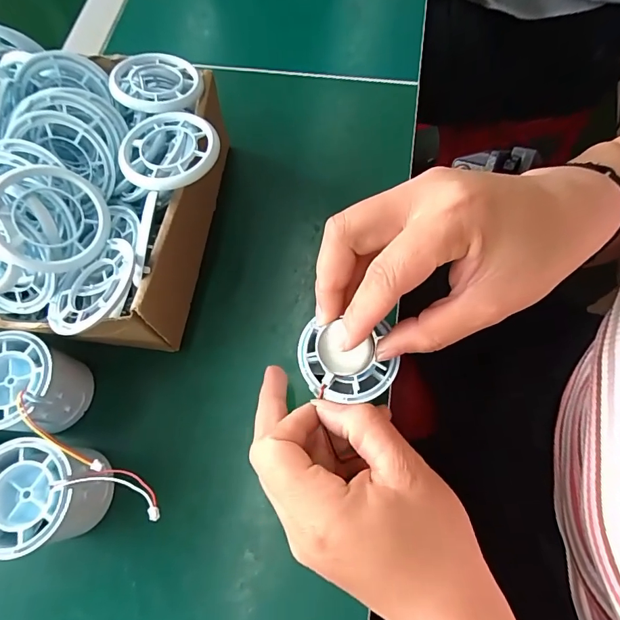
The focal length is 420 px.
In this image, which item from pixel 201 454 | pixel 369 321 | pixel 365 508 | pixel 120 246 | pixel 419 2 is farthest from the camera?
pixel 419 2

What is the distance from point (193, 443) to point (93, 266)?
0.406ft

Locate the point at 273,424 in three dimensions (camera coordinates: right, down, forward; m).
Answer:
(-0.019, 0.059, 0.213)

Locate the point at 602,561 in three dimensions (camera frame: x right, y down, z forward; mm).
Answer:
(147, 126, 210)

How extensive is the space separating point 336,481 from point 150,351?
166mm

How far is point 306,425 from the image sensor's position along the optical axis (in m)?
0.210

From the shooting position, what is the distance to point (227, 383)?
27.8 cm

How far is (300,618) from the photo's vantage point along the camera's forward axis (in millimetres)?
227

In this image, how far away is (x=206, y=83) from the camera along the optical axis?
0.917ft

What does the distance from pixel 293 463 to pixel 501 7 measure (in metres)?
0.661

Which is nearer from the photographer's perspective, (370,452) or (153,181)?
(370,452)

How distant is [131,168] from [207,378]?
0.136 meters

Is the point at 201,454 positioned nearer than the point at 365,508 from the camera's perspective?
No

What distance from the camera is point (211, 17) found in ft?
1.770

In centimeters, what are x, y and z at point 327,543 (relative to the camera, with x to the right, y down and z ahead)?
(0.7, 9.6, 17.2)

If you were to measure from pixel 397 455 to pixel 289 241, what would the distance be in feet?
0.595

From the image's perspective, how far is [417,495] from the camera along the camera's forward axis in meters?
0.184

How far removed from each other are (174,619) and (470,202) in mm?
264

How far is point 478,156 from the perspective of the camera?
0.262 m

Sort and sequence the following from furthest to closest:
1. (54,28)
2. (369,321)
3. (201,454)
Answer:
(54,28)
(201,454)
(369,321)

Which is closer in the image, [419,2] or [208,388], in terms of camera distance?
[208,388]

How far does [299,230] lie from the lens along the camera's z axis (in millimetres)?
322

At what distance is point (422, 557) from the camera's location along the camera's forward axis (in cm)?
17.3
